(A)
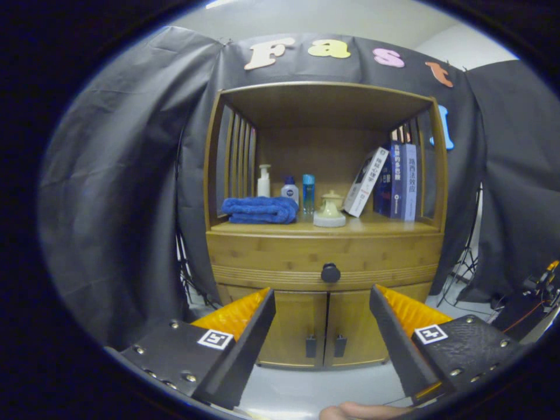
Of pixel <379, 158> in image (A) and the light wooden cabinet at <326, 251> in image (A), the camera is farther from pixel <379, 158> in image (A).
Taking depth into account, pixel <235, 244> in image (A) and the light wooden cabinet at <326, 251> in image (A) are 7.5 in apart.
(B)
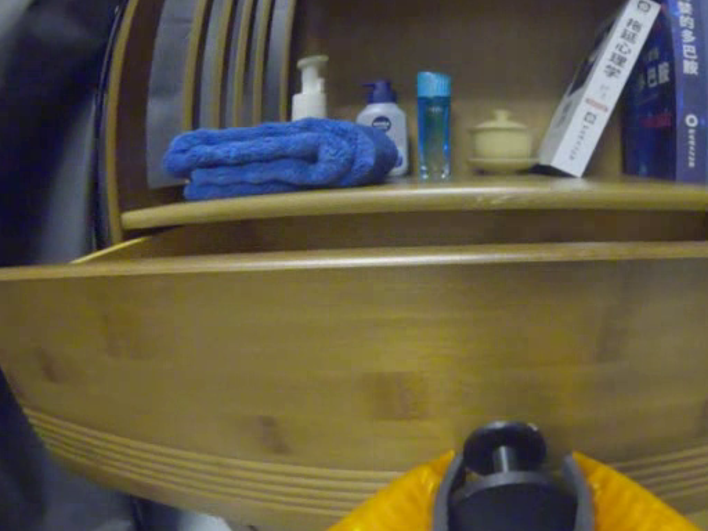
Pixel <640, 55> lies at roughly 15.5 in from the camera.
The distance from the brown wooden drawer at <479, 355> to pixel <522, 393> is 0.9 in.
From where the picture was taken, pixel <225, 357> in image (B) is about 6.5 in away.
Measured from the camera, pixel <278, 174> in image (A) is 28.9 in away.
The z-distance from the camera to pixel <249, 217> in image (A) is 17.9 in.
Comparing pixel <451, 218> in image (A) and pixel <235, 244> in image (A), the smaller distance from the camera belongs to pixel <235, 244> in image (A).
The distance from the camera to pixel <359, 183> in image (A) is 22.1 in.
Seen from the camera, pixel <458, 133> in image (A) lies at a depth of 23.4 in.
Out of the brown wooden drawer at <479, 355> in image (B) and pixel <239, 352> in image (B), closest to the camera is the brown wooden drawer at <479, 355> in image (B).
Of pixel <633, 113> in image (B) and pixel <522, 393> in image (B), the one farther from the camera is pixel <633, 113> in image (B).
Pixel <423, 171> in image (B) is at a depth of 20.8 in.
